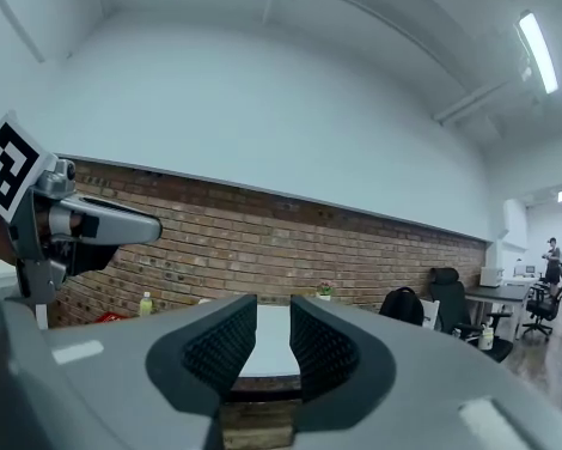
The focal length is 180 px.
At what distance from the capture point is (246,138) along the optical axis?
37.96 inches

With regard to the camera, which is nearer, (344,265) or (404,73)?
(344,265)

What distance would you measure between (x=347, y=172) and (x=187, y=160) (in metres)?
0.986

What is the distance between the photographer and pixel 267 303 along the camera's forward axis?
106.6 centimetres

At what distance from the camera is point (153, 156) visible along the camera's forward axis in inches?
32.20

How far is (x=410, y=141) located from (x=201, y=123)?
1.760 metres

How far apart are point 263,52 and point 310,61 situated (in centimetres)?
39.5

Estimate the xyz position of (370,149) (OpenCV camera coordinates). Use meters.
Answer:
(0.676, -0.563, 1.217)

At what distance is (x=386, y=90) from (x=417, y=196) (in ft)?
3.624

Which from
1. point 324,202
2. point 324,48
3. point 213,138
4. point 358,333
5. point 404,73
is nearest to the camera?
point 358,333

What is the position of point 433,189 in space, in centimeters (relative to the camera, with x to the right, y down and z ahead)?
(145.5, -30.9, 141.2)

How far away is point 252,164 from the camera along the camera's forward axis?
0.965m

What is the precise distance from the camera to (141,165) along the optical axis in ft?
2.641

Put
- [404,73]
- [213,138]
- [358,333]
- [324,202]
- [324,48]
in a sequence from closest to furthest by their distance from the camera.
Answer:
[358,333], [213,138], [324,202], [324,48], [404,73]

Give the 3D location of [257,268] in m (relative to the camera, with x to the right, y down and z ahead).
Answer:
(-0.139, 0.262, 1.070)

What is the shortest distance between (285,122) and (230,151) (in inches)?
15.92

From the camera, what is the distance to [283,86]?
1.056m

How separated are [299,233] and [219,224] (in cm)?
50.1

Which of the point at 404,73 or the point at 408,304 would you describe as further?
the point at 404,73

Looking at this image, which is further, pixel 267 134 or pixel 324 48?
pixel 324 48

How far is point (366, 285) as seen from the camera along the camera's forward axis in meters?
1.267

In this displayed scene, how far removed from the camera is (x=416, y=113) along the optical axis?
58.45 inches

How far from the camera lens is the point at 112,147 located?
2.456 ft
